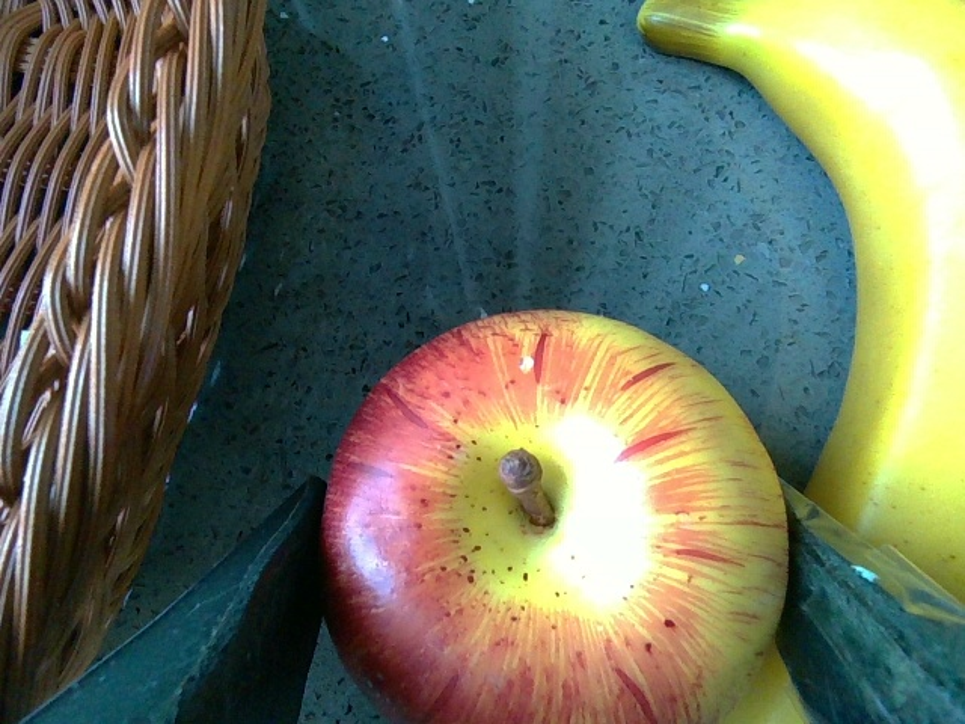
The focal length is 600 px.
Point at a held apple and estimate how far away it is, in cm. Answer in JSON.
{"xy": [558, 498], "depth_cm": 8.2}
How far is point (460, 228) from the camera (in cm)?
16.0
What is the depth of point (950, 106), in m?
0.12
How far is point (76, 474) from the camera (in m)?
0.07
